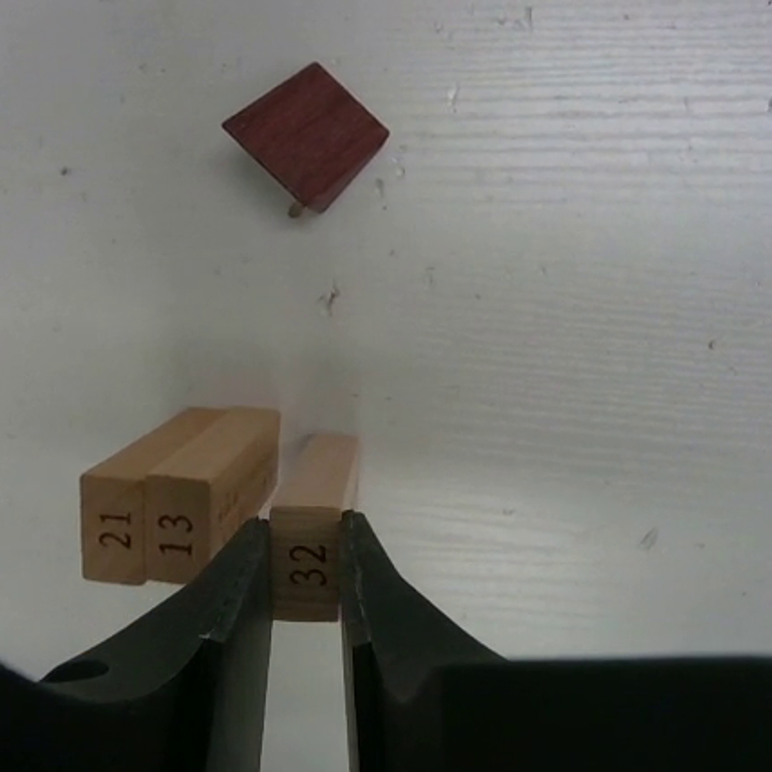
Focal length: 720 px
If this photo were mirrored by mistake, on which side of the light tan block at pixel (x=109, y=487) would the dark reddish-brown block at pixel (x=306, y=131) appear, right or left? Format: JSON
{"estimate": "left"}

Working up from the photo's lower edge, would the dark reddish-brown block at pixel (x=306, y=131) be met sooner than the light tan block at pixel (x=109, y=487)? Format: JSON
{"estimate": "no"}

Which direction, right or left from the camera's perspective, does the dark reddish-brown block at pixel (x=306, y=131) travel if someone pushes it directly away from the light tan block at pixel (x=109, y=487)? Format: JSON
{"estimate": "right"}

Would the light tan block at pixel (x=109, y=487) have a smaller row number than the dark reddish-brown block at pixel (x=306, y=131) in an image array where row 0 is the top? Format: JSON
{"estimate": "no"}

